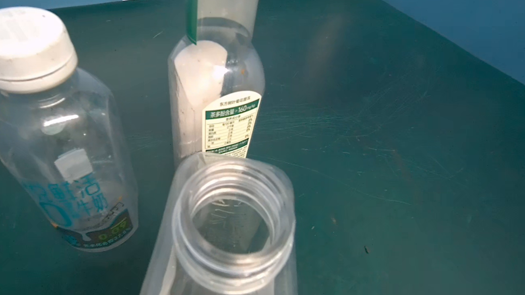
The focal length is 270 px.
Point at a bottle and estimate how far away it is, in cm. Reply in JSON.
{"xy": [53, 116], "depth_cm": 13.0}
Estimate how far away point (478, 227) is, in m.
0.282
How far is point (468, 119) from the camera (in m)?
0.387
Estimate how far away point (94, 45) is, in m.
0.385
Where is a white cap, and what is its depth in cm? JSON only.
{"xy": [18, 44], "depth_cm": 11.3}
